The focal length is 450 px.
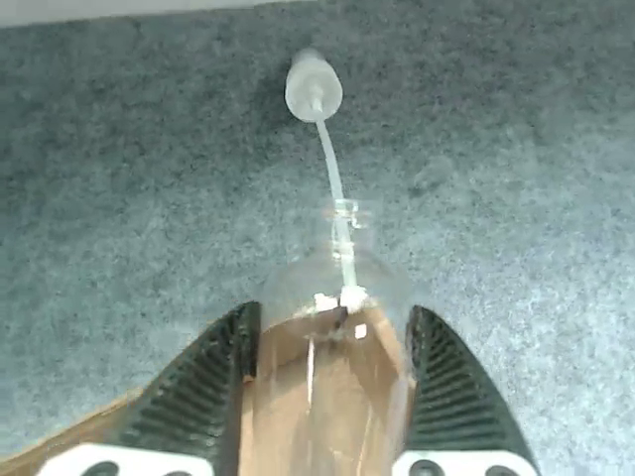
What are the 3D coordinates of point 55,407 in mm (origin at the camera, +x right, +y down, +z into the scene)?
(-95, 58, 155)

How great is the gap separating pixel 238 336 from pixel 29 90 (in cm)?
16.6

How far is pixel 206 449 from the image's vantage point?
81 mm

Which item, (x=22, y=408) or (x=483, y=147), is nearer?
(x=22, y=408)

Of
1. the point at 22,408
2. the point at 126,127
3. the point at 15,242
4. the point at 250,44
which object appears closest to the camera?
the point at 22,408

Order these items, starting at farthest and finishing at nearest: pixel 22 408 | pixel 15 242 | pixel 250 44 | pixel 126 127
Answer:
pixel 250 44, pixel 126 127, pixel 15 242, pixel 22 408

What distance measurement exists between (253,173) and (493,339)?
0.400 ft

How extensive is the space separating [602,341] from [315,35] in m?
0.195

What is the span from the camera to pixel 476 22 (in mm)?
246

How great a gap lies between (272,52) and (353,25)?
4.7 cm

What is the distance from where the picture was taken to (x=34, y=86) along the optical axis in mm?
200

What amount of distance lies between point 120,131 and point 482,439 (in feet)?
0.611

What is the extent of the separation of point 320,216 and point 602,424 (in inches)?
5.35

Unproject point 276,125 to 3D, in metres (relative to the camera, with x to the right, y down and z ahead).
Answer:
(-0.024, -0.052, 0.207)

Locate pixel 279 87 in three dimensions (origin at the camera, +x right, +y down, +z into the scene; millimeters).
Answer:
(-24, -73, 215)

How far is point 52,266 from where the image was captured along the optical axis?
173mm

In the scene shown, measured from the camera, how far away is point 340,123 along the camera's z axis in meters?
0.212

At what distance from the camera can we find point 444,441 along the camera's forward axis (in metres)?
0.083

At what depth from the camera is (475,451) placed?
7.9 cm

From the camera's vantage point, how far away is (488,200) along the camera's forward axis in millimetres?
204

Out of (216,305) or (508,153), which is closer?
(216,305)

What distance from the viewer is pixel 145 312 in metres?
0.170

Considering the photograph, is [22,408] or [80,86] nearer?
[22,408]
